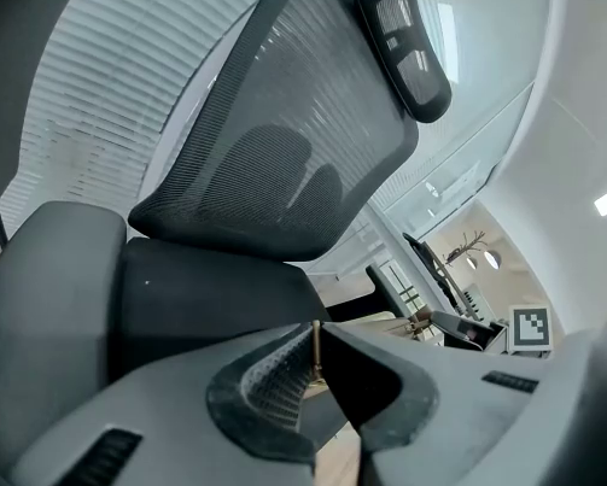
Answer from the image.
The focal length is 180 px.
**Find the depth of the spot at pixel (336, 123).
A. 22 inches
B. 12 inches**
B. 12 inches

**Find the depth of the spot at pixel (204, 261).
A. 4 inches
B. 2 inches
C. 7 inches
D. 14 inches**
D. 14 inches

**Find the depth of the spot at pixel (255, 194).
A. 6 inches
B. 12 inches
C. 27 inches**
B. 12 inches

**Find the depth of the spot at pixel (326, 117).
A. 11 inches
B. 22 inches**
A. 11 inches

**Find the depth of the spot at pixel (292, 92).
A. 9 inches
B. 5 inches**
A. 9 inches

**Find the depth of the spot at pixel (261, 169).
A. 18 inches
B. 7 inches
C. 11 inches**
C. 11 inches

**Say whether the spot at pixel (196, 320) is located less than 5 inches from the camera that shot this.
A. Yes
B. No**
B. No

**Estimate the distance that separates the spot at pixel (336, 123) and the spot at pixel (326, 117). A rough figure will do.**
1 inch.

